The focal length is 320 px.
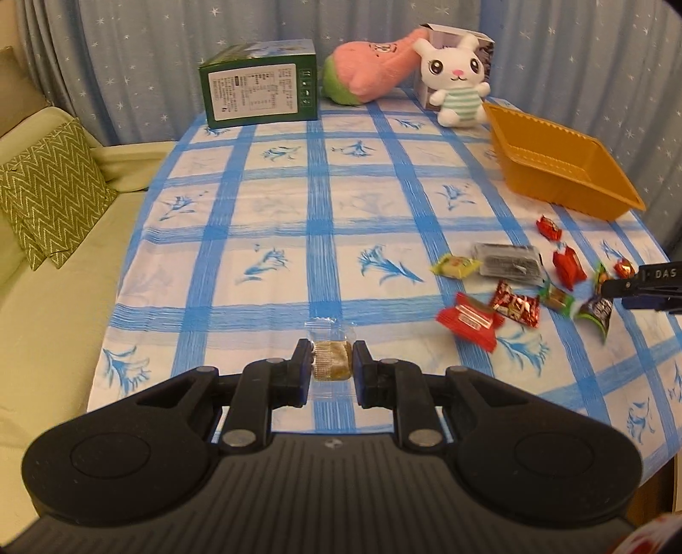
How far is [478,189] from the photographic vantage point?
1.313 ft

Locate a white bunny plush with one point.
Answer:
(458, 81)

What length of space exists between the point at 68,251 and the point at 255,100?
815mm

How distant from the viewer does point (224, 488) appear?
4.4 cm

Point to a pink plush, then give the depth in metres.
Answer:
(367, 70), 0.508 metres

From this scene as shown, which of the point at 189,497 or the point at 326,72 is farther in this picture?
the point at 326,72

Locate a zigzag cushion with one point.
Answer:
(43, 188)

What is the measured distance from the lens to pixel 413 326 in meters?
0.264

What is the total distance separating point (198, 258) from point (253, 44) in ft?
1.882

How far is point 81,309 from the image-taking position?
0.657 meters

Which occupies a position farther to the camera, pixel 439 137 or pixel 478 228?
pixel 439 137

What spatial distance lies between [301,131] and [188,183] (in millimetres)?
209

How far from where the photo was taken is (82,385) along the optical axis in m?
0.525

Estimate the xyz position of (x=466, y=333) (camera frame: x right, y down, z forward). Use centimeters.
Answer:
(10.0, 4.8, 22.2)

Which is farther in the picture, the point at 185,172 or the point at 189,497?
the point at 185,172

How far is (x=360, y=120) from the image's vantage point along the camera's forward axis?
534 mm

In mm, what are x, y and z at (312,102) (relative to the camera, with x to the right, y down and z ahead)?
(-36, -294, 506)

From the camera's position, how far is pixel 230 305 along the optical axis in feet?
0.905

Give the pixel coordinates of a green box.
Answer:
(260, 88)

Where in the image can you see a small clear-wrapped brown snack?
(331, 360)

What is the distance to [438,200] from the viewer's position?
379mm

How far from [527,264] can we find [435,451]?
29.3 centimetres
